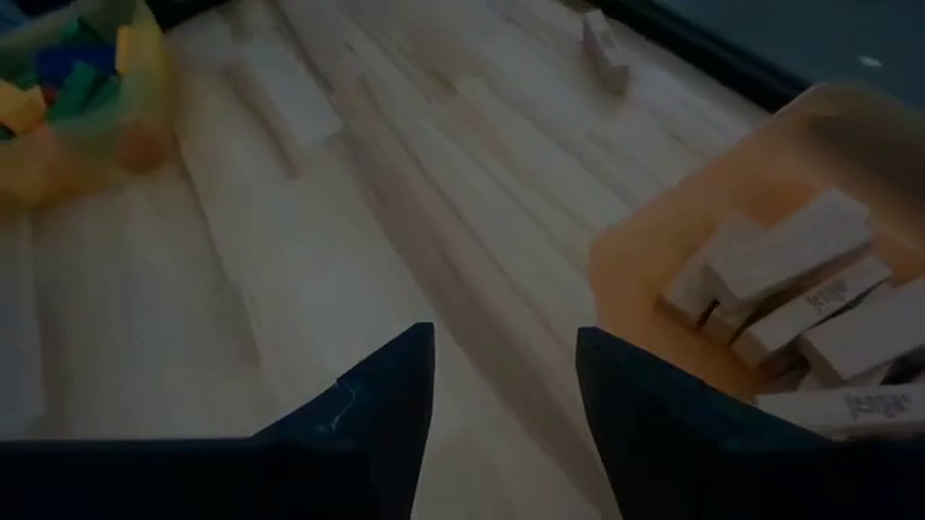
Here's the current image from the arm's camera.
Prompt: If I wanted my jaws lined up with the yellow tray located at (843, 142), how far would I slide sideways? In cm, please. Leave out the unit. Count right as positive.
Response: 20.9

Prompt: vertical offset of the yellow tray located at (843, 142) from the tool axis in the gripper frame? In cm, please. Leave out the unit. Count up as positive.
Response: 2.6

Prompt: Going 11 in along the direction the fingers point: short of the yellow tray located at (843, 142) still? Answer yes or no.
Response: no

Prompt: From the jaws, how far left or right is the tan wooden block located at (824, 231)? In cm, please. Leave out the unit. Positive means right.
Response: 16.2

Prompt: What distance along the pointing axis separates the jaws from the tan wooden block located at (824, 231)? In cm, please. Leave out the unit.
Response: 12.0

